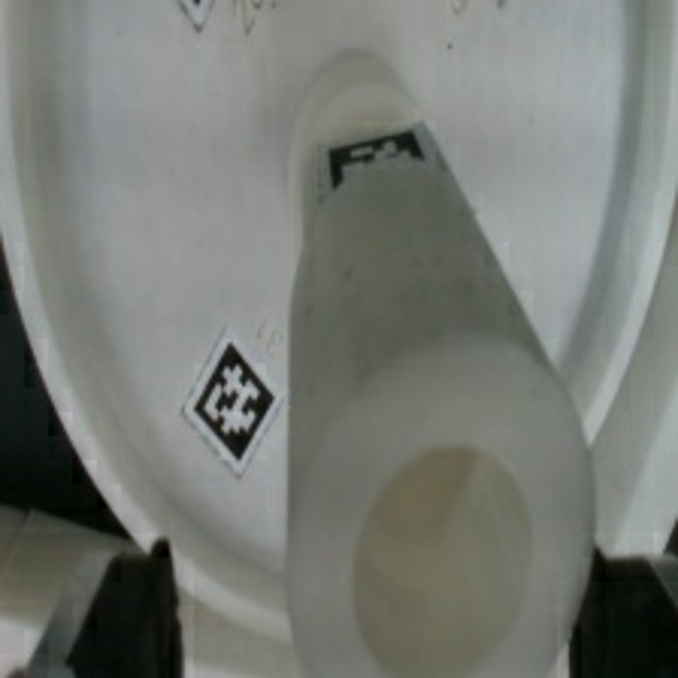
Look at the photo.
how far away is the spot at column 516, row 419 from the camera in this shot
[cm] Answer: 6.1 cm from the camera.
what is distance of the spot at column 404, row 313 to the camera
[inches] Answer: I'd estimate 2.5 in.
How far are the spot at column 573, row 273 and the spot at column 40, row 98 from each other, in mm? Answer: About 169 mm.
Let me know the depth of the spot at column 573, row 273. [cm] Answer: About 16.7 cm from the camera.
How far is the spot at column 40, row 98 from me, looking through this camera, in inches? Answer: Estimated at 5.2 in.
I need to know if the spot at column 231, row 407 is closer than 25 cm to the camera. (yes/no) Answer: yes
